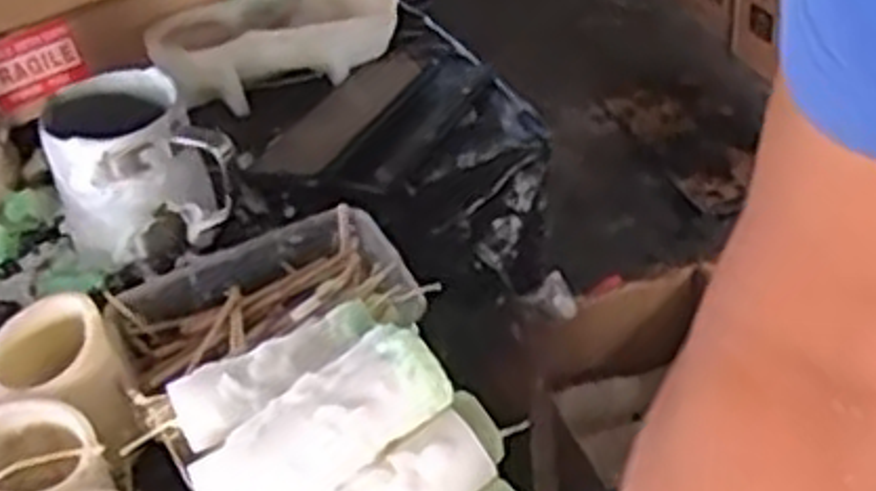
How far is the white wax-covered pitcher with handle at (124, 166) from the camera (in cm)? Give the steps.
Edges: (135, 68), (135, 264)
Real span: about 12.2 cm
Span in the image = 264 - 68 = 196 px
Focal length: about 1190 px
Distance from the camera = focal length * real span / span in the image = 1190 * 12.2 / 196 = 74.1 cm
